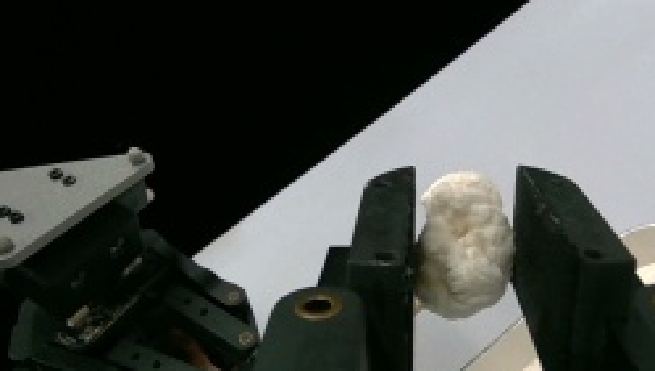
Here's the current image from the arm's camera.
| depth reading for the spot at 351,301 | 2.8 inches |
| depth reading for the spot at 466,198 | 3.5 inches |
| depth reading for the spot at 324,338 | 2.5 inches |
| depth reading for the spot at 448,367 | 10.8 inches |
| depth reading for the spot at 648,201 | 10.6 inches |
